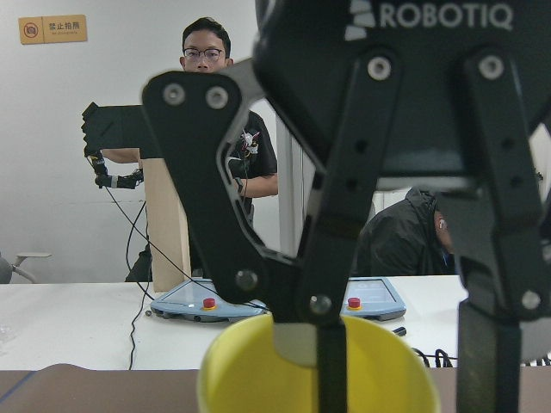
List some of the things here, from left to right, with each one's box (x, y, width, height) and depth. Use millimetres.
- gray chair: [0, 252, 52, 32]; 2151 mm
- yellow wall sign: [18, 15, 69, 30]; 2282 mm
- wooden board: [142, 158, 49, 134]; 1166 mm

